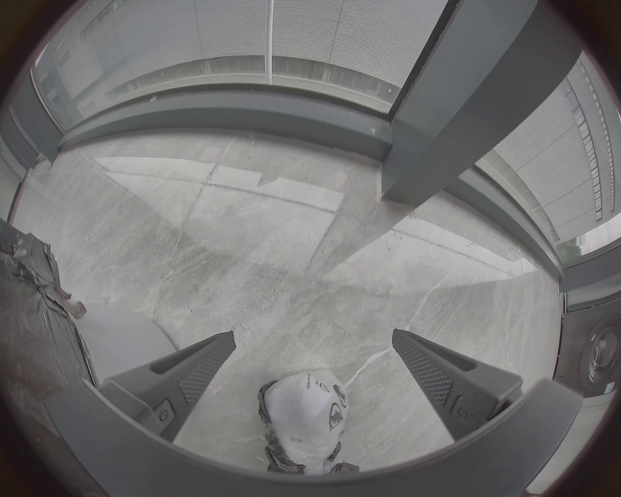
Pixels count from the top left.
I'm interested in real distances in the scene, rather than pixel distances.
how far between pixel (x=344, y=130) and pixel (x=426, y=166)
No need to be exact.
about 0.13 metres
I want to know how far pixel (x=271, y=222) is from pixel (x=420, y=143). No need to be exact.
about 0.20 metres
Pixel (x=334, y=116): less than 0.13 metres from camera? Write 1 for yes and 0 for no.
0
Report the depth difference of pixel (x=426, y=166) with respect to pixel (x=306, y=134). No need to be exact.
about -0.07 metres
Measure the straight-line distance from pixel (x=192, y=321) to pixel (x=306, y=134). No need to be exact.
about 0.31 metres
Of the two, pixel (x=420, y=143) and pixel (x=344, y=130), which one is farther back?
pixel (x=344, y=130)
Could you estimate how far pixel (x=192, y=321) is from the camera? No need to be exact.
about 0.16 metres
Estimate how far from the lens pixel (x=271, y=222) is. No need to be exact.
about 0.20 metres
